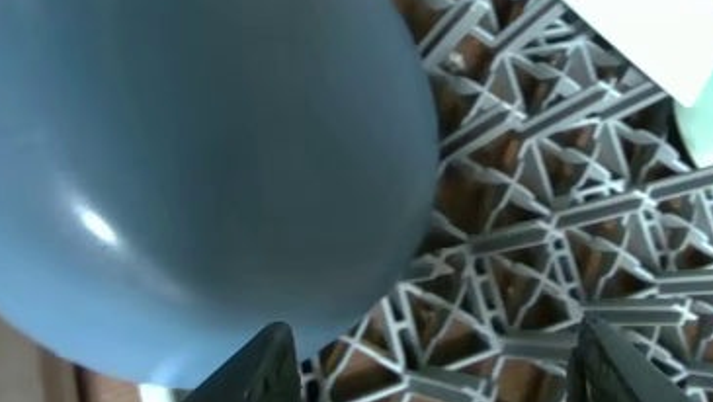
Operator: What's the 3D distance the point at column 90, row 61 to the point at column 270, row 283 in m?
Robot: 0.082 m
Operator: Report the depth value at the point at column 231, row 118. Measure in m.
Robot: 0.196 m
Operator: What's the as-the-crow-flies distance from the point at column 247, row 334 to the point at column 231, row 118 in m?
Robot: 0.067 m
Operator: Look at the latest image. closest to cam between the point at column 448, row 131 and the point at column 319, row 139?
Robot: The point at column 319, row 139
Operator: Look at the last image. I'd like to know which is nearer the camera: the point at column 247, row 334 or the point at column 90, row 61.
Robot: The point at column 90, row 61
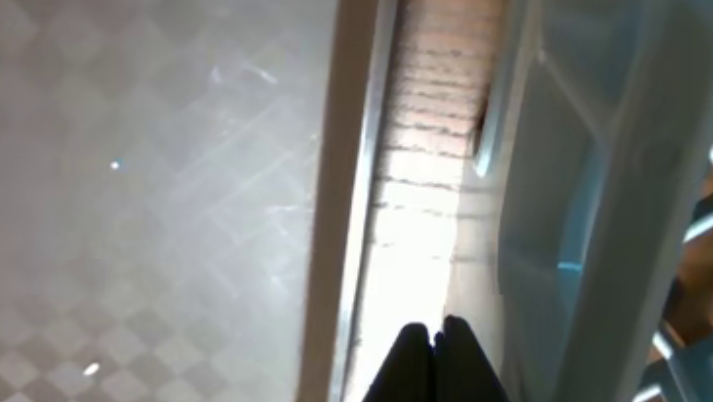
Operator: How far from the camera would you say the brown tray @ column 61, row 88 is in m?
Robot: 0.172 m
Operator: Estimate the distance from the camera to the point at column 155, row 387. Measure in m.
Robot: 0.215 m
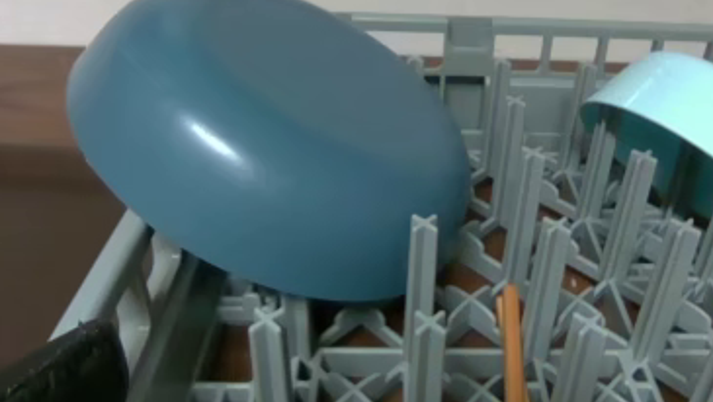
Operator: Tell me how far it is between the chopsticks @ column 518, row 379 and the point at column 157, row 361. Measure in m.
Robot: 0.141 m
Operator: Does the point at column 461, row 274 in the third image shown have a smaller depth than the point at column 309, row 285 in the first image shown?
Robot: Nope
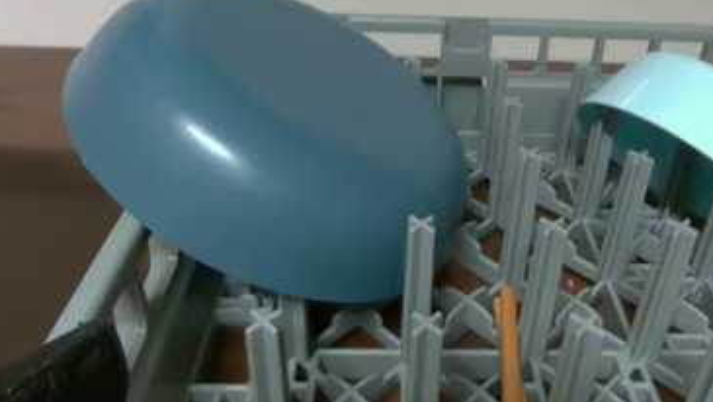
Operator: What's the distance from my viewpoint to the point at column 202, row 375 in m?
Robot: 0.291 m
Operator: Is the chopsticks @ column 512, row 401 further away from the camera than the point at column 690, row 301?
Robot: Nope
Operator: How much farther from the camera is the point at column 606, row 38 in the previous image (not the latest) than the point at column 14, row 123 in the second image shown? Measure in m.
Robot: 0.233 m
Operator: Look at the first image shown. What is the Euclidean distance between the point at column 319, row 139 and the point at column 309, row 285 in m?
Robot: 0.049 m
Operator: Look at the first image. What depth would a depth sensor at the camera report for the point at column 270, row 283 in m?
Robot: 0.204 m
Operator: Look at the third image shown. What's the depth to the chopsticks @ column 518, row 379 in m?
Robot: 0.264 m
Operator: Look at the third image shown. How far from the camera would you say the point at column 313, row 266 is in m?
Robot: 0.246 m
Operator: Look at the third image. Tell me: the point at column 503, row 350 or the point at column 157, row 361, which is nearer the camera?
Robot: The point at column 157, row 361
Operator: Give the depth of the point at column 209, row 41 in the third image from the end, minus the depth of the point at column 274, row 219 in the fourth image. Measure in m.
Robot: -0.078 m
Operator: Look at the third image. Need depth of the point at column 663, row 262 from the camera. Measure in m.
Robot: 0.260 m
